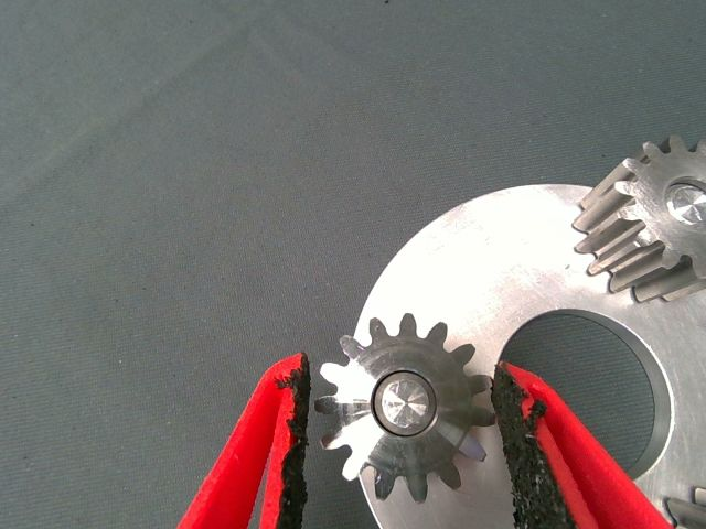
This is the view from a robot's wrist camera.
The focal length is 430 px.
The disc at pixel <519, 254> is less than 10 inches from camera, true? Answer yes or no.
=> Yes.
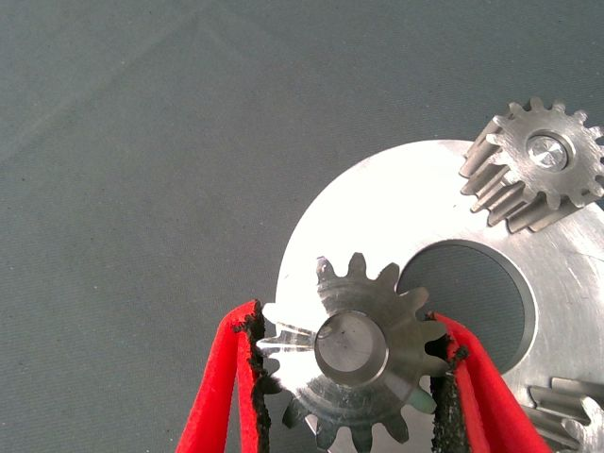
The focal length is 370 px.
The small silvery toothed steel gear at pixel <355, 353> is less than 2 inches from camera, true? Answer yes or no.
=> No.
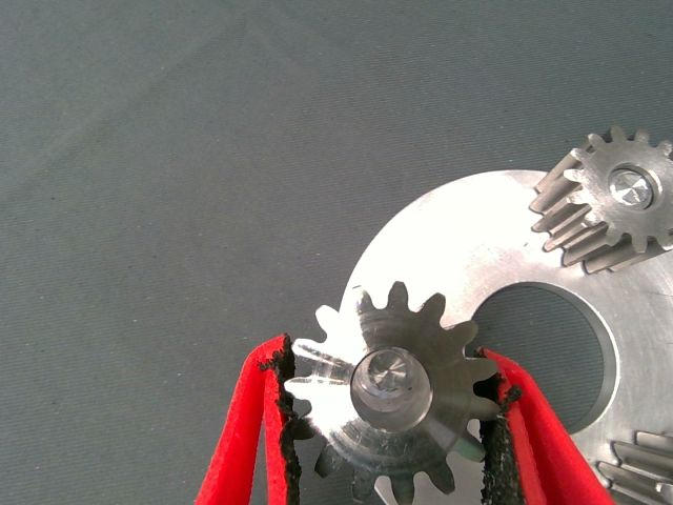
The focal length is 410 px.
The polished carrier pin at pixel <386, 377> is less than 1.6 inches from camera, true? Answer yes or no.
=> No.
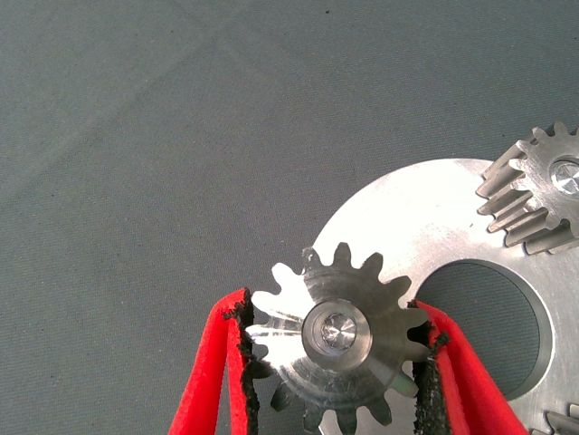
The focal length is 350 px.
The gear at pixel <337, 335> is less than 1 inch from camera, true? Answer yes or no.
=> No.
